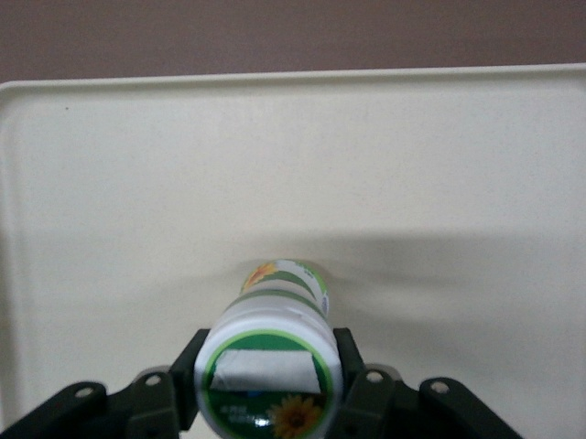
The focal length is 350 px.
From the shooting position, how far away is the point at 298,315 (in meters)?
0.13

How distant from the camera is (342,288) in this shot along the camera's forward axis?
21.8 cm

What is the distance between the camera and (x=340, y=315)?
219 millimetres

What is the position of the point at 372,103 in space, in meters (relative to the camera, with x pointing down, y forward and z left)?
(-0.068, 0.206, -0.044)

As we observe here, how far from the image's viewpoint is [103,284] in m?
0.23

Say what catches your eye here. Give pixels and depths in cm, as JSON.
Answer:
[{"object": "tray", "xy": [413, 165], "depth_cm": 20.8}, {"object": "green gum", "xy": [274, 312], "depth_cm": 12.4}]

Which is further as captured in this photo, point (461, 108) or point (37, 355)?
point (37, 355)

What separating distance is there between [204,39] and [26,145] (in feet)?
0.43

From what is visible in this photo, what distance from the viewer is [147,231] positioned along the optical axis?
221 mm

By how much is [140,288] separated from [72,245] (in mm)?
52

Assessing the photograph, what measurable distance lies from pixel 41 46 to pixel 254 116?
0.14 metres

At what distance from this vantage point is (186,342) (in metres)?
0.23

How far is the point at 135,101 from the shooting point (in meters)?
0.21

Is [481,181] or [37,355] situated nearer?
[481,181]

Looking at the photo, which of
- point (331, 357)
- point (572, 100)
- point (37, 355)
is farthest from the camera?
point (37, 355)

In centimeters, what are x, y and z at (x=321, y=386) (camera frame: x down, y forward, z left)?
(5.8, 12.2, -0.9)

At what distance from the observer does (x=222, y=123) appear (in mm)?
212

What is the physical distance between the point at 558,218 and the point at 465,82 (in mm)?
97
